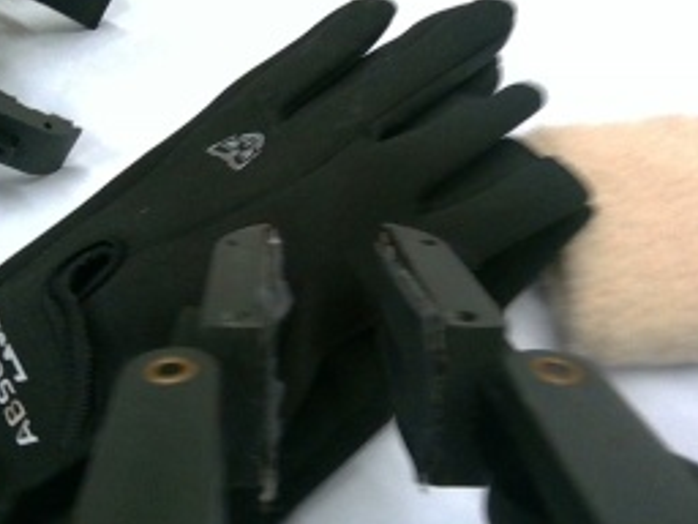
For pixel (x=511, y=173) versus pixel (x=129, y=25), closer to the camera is pixel (x=511, y=173).
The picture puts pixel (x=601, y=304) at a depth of 14.4cm.
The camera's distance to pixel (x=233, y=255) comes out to 9.4cm.
